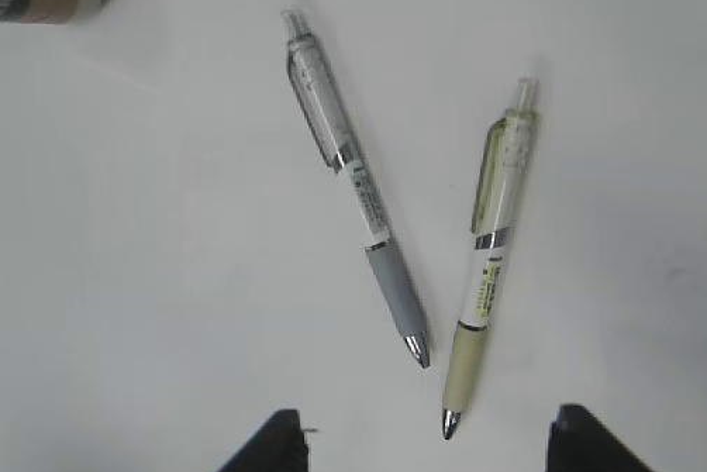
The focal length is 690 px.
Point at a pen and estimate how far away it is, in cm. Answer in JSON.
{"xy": [306, 61], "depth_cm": 26.2}
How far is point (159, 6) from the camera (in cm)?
28.6
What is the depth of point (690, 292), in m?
0.250
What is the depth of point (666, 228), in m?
0.246
